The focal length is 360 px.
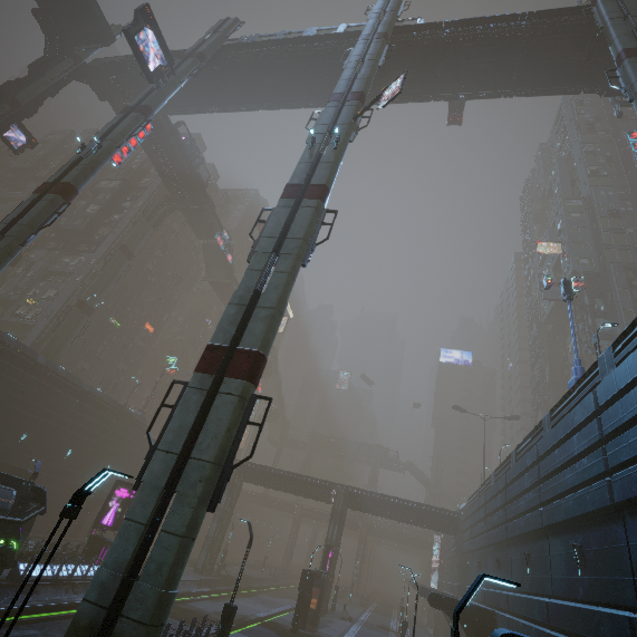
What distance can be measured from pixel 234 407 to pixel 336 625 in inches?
1350

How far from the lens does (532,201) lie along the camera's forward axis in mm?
75409

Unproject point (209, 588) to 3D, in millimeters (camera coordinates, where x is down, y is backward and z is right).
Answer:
(26580, -34969, -10724)

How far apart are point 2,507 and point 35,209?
1490 cm

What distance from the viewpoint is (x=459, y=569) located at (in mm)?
34538

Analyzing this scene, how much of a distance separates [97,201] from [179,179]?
1663 cm

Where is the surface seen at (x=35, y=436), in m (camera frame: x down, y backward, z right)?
(11.07, -33.89, -26.43)

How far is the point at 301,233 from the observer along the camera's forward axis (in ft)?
48.9

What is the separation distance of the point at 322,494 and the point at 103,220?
49694 millimetres

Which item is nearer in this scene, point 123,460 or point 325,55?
point 325,55

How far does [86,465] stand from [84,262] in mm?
26271

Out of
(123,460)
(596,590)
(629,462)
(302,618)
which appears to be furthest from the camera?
(123,460)

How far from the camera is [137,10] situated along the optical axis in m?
24.8

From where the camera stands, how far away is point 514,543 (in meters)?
18.3

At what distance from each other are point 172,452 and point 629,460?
12.5m

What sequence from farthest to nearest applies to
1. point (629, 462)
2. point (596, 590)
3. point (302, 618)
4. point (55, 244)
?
point (55, 244)
point (302, 618)
point (596, 590)
point (629, 462)

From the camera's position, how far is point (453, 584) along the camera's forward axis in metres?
35.5

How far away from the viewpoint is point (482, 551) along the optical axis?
25.5 metres

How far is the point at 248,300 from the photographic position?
522 inches

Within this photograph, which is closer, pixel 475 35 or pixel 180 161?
pixel 475 35

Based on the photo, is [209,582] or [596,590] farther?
[209,582]

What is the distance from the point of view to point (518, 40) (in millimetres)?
27531

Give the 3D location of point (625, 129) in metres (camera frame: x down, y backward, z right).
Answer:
(-30.03, -56.12, 48.95)
